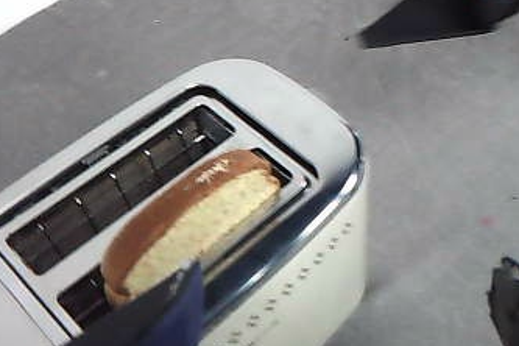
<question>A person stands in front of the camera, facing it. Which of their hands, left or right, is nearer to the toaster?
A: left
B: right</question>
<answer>B</answer>
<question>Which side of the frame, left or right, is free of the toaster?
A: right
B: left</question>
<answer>A</answer>
